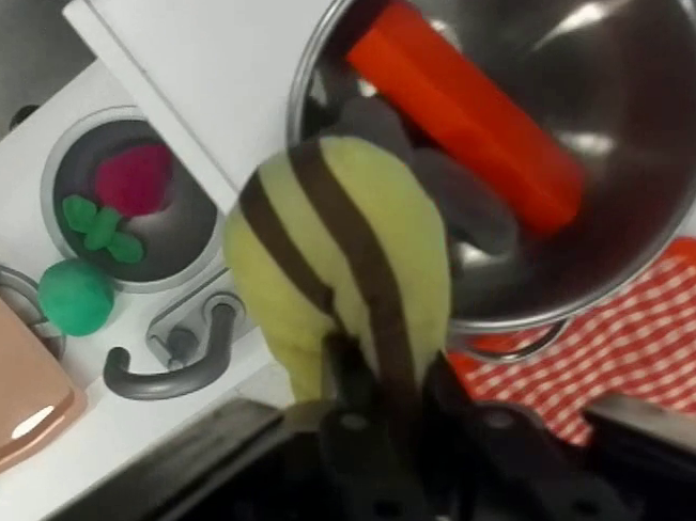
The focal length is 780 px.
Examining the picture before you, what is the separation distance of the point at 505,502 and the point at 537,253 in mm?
166

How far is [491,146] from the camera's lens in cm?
26.1

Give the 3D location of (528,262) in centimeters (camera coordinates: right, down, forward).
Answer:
(5.8, 0.1, 26.5)

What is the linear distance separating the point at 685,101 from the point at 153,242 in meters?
0.53

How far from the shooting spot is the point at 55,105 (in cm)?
63.2

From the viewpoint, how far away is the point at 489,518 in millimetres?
116

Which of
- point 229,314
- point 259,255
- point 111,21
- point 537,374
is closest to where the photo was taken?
point 259,255

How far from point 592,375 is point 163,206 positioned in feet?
1.53

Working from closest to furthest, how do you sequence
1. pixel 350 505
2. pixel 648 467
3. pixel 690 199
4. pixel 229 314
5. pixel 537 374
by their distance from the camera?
pixel 350 505
pixel 648 467
pixel 690 199
pixel 537 374
pixel 229 314

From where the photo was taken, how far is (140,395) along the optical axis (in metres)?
0.54

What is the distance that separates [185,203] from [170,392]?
204mm

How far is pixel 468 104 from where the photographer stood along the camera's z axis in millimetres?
256

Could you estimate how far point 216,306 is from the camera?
2.166ft

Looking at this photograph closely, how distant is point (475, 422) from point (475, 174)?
0.14 meters

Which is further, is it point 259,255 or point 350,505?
point 259,255

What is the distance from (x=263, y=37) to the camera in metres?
0.28

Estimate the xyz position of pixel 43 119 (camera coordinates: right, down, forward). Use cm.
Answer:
(-25.3, -11.9, 63.5)

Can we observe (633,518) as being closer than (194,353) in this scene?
Yes

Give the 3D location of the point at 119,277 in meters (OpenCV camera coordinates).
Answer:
(-0.201, 0.014, 0.669)

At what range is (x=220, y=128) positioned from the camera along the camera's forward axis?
0.926ft

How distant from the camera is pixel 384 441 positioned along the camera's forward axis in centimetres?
12.2

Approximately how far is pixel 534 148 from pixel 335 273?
12.5cm

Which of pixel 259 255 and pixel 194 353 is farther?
pixel 194 353
